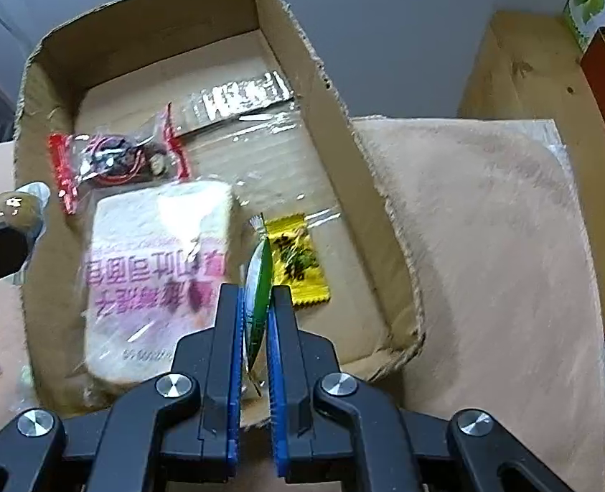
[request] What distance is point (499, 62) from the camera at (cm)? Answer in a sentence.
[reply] The range from the camera to point (499, 62) is 62.4cm.
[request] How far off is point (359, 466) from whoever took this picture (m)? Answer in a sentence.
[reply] The distance between the lens and point (359, 466) is 0.069m.
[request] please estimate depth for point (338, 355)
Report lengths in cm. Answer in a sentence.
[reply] Relative to the camera, point (338, 355) sits at a depth of 22.0cm.
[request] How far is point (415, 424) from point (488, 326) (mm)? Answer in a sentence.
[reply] A straight line from point (415, 424) to point (488, 326) would be 165mm long.
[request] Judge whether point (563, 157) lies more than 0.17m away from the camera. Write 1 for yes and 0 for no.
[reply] 1
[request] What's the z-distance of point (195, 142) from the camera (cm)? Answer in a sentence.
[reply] From the lens, point (195, 142) is about 26.7cm away.
